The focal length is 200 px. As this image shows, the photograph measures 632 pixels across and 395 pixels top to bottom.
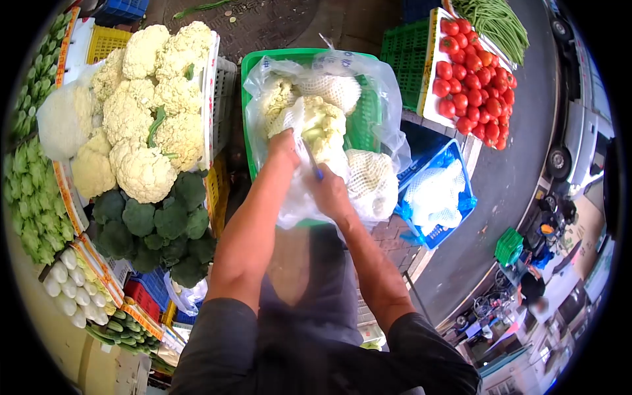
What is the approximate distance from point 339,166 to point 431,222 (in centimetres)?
69.7

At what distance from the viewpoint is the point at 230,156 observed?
0.89 m

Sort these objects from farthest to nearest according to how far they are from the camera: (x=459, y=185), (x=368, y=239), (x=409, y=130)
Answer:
(x=409, y=130) > (x=459, y=185) > (x=368, y=239)

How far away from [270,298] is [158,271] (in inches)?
42.21

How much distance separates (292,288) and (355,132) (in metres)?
1.23

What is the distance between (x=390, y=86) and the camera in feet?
1.32

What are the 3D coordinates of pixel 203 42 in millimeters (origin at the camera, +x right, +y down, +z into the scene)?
(-281, -385, 362)

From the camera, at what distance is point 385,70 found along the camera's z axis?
16.95 inches

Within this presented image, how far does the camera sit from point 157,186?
38.7cm

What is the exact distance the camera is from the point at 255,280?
0.30 metres

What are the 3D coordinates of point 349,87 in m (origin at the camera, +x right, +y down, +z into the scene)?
(0.115, -0.312, 0.547)

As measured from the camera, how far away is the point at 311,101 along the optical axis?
0.56m

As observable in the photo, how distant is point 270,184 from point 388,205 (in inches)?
15.78

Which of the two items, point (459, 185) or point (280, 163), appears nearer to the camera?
point (280, 163)

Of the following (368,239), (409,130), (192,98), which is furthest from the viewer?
(409,130)

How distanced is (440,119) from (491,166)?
153.0 centimetres

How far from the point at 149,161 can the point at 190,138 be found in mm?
149

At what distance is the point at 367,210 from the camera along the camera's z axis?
1.927ft

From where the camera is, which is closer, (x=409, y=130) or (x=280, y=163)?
(x=280, y=163)

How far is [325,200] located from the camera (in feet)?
1.34

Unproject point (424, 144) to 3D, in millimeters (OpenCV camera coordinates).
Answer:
(528, -214, 819)

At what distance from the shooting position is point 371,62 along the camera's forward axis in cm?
42.4
